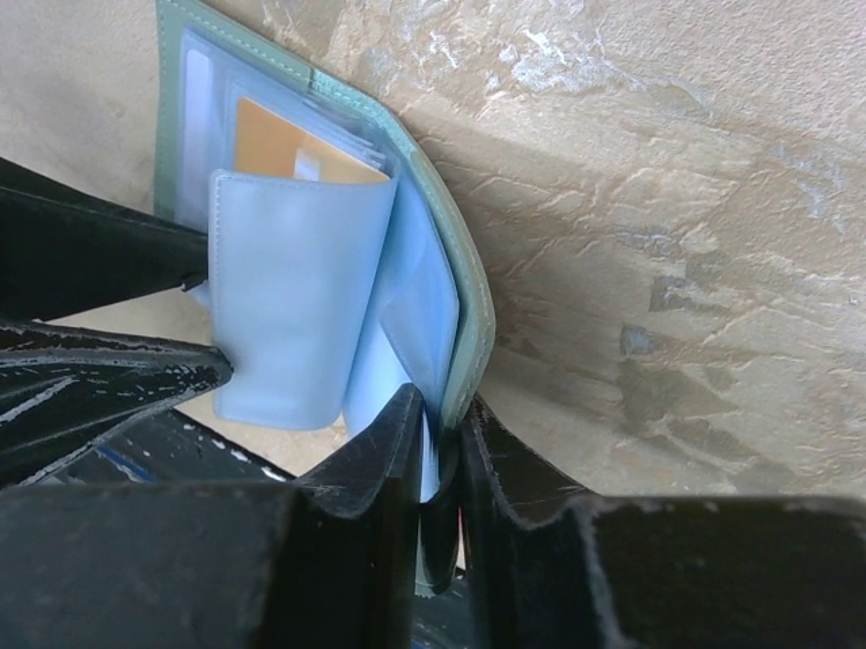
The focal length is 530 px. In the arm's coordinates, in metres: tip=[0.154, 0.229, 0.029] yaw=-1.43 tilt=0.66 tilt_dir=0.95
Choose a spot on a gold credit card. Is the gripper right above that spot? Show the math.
Gold credit card: at (272, 148)
Spot straight below the gripper: (470, 366)
Offset right in the picture ≈ -0.057 m
Offset up in the picture ≈ 0.063 m
Picture right, in the arm's axes = (cos(yaw), sin(yaw)) = (cos(-1.43), sin(-1.43)) = (0.140, -0.990)
Picture up, in the arm's axes = (-sin(yaw), cos(yaw)) = (0.990, 0.140)
Move = offset right × picture right + offset up × picture up = -0.057 × (0.140, -0.990) + 0.063 × (0.990, 0.140) = (0.054, 0.065) m
New position = tip + move = (0.154, 0.229) + (0.054, 0.065) = (0.208, 0.294) m
Distance to move = √(0.054² + 0.065²) = 0.085 m
Lined up (within 0.02 m)? 0.085 ≥ 0.02, so no
